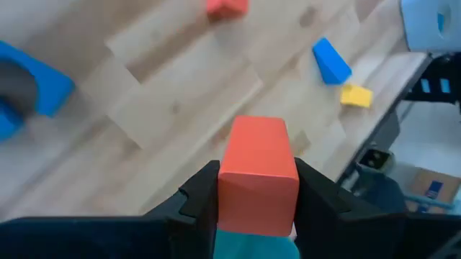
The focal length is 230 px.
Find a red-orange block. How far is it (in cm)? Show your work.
Position in the image: (258, 179)
Edge pixels: (219, 172), (298, 178)
Apparent size = sqrt((298 - 219)^2 + (178 - 172)^2) = 79 px
Real size ≈ 2.8 cm
Distance from the camera = focal length * real size / apparent size = 230 * 2.8 / 79 = 8.2 cm
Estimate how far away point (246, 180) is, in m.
0.084
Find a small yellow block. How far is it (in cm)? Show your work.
Position in the image: (356, 94)
Edge pixels: (355, 105), (358, 85)
Apparent size = sqrt((358 - 355)^2 + (105 - 85)^2) = 20 px
Real size ≈ 3.1 cm
Distance from the camera = focal length * real size / apparent size = 230 * 3.1 / 20 = 35.6 cm
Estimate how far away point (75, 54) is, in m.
0.186
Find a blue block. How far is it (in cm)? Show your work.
Position in the image: (335, 69)
Edge pixels: (314, 46), (343, 82)
Apparent size = sqrt((343 - 314)^2 + (82 - 46)^2) = 46 px
Real size ≈ 6.4 cm
Distance from the camera = focal length * real size / apparent size = 230 * 6.4 / 46 = 32.0 cm
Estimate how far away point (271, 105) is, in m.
0.300
